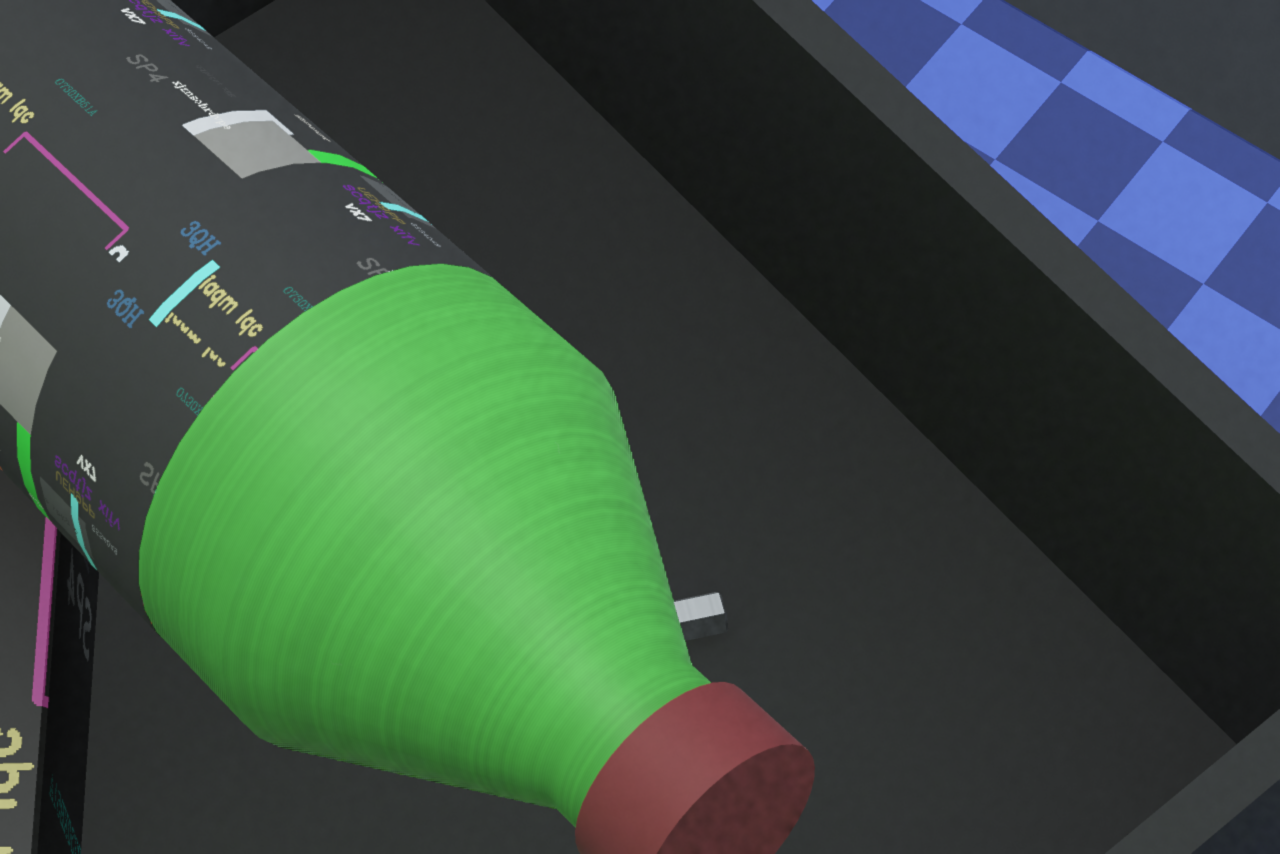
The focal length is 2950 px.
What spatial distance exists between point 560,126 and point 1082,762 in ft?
0.520

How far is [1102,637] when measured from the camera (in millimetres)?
508

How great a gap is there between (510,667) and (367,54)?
21.9cm

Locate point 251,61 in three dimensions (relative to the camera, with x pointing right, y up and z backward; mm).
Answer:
(-75, 70, -567)

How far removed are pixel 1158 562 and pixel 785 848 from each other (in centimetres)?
7.7

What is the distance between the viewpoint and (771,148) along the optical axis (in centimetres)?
51.1

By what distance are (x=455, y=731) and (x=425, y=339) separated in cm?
5.2

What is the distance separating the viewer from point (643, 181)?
55.4 centimetres

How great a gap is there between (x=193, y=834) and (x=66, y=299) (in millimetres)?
117

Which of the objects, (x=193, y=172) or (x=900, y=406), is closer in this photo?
(x=193, y=172)

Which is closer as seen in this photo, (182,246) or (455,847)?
(182,246)

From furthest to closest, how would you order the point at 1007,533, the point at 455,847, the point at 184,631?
1. the point at 1007,533
2. the point at 455,847
3. the point at 184,631

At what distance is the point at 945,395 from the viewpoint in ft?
1.678

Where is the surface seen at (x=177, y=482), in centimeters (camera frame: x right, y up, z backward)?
(-6.1, -0.7, -39.1)

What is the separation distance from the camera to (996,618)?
20.04 inches

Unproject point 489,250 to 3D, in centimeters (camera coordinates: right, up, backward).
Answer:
(-2.8, 3.3, -54.6)

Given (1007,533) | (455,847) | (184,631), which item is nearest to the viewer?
(184,631)

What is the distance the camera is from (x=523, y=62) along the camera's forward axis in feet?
1.864

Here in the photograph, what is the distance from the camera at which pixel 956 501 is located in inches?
20.50

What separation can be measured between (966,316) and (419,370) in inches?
5.22

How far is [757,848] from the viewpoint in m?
0.387

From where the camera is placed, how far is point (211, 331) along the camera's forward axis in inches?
15.51
